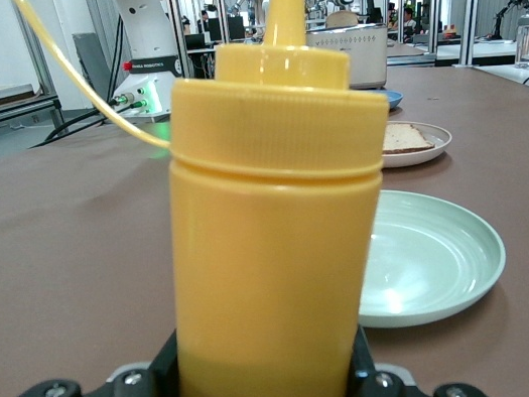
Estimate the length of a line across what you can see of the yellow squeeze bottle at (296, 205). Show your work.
Physical size ≈ 5.1 cm
Edge pixels: (170, 201), (375, 209)
Size in pixels = √((375 − 170)² + (209 − 201)²) = 205 px
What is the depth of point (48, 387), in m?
0.11
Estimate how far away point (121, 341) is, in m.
0.27
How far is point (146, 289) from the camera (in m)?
0.33
